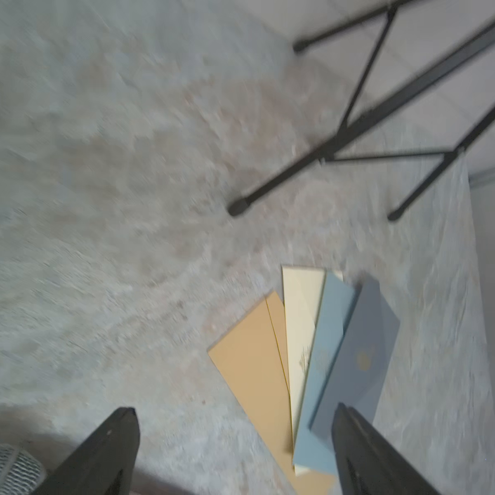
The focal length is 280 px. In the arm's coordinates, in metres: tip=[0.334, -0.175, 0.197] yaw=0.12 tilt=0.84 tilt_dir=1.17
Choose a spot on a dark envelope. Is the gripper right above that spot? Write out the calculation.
Dark envelope: pixel (359, 370)
Going straight down, the gripper lands at: (139, 364)
Offset right in the image ≈ 0.282 m
Offset up in the image ≈ -0.022 m
Image right, in the arm's axes = (cos(yaw), sin(yaw)) = (cos(0.12), sin(0.12)) = (0.993, 0.120)
Image up, in the arm's axes = (-sin(yaw), cos(yaw)) = (-0.120, 0.993)
Move = offset right × image right + offset up × image up = 0.282 × (0.993, 0.120) + (-0.022) × (-0.120, 0.993) = (0.283, 0.012) m
Goal = tip + move = (0.334, -0.175) + (0.283, 0.012) = (0.617, -0.163) m
Length of the move = √(0.283² + 0.012²) = 0.283 m
Lined up (within 0.02 m)? 0.283 ≥ 0.02, so no
